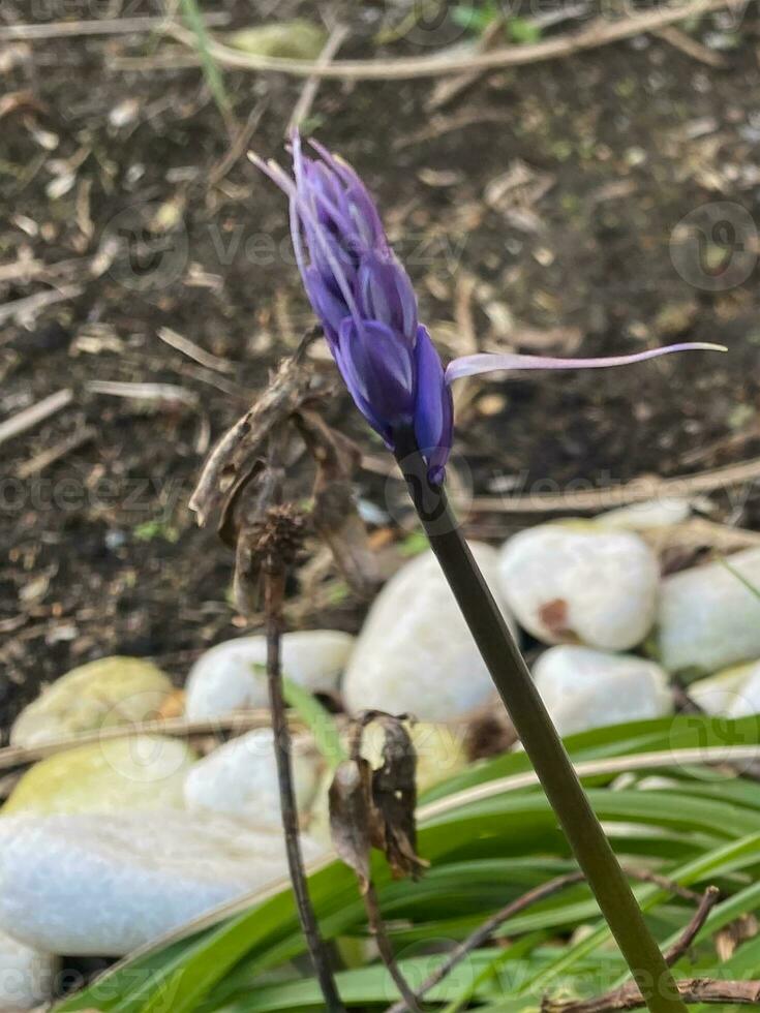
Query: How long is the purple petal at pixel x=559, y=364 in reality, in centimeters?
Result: 4.1
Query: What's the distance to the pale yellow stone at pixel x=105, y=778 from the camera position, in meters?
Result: 0.470
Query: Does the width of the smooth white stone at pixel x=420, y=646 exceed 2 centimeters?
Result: Yep.
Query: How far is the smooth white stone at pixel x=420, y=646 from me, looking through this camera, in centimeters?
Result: 48.5
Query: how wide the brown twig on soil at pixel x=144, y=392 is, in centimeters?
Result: 0.6
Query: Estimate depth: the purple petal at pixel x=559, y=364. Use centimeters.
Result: 25.4
